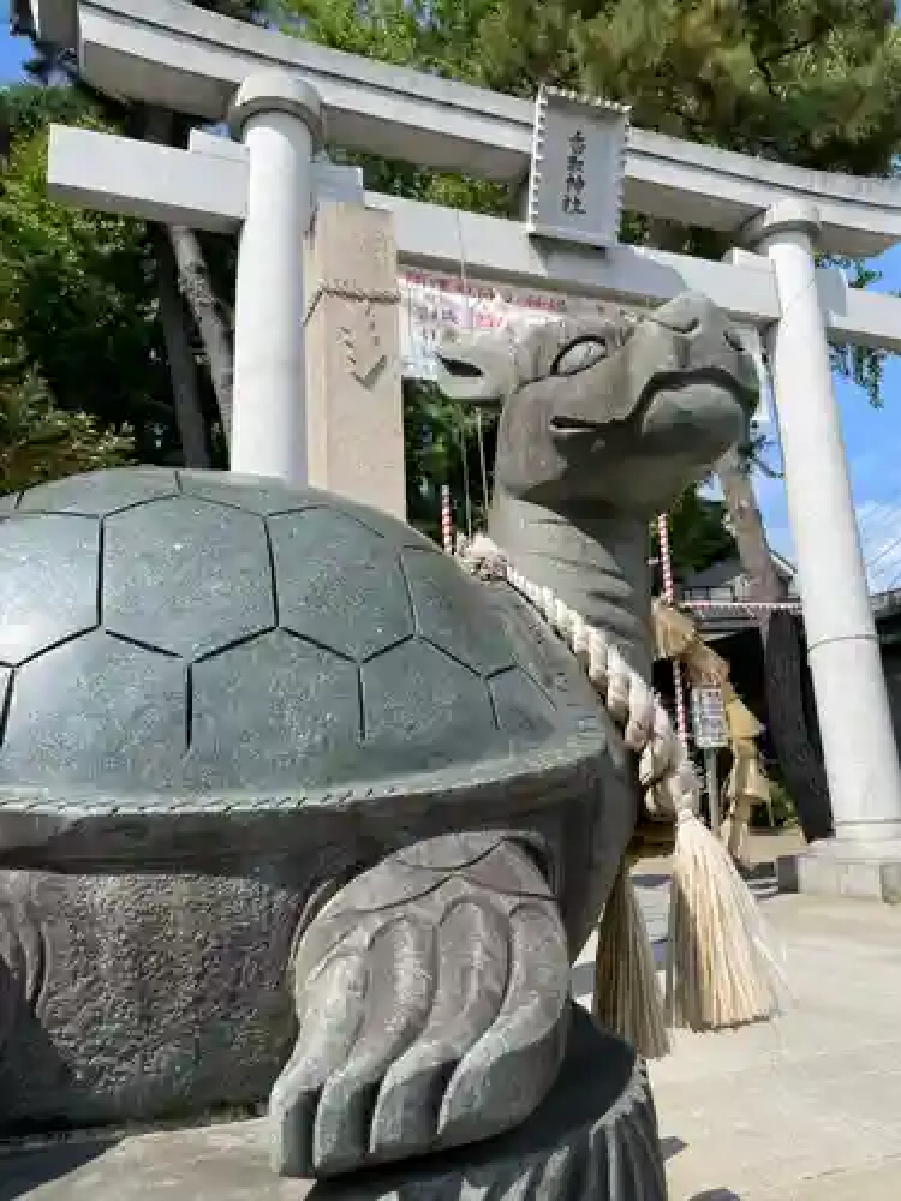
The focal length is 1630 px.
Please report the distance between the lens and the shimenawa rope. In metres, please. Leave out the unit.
2.55
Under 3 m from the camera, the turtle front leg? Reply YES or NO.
YES
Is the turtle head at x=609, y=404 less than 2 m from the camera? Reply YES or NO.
NO
